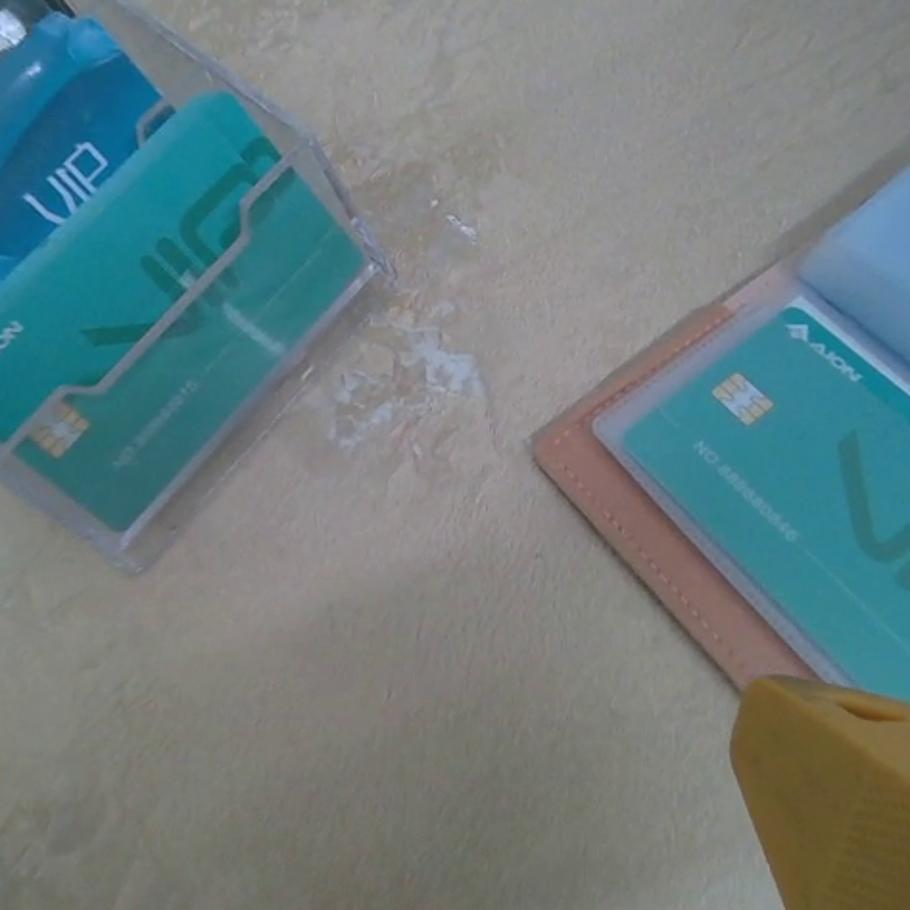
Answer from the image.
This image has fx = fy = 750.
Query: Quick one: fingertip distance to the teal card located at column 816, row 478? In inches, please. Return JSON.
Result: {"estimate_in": 4.7}
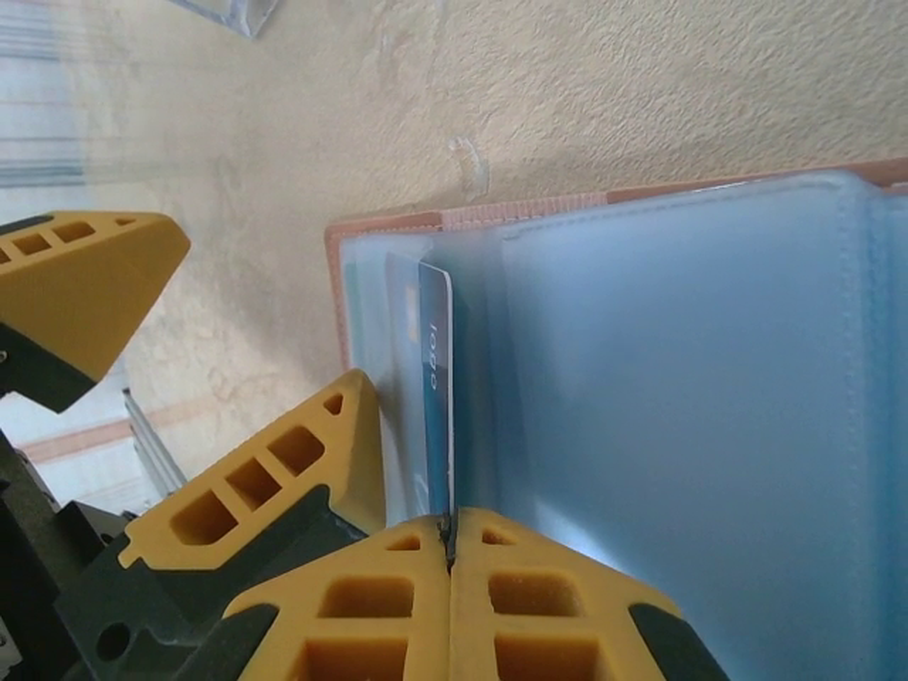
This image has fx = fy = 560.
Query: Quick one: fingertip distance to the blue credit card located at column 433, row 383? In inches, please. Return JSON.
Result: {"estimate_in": 1.3}
